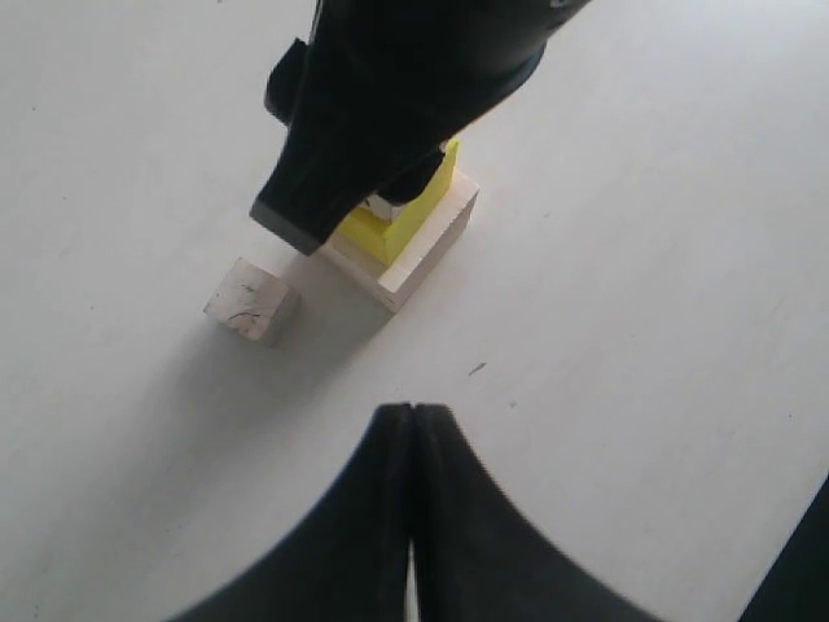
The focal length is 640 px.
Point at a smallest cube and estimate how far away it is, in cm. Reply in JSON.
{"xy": [251, 303], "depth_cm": 38.5}
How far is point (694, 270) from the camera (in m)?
0.432
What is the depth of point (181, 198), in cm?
43.7
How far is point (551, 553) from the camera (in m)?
0.072
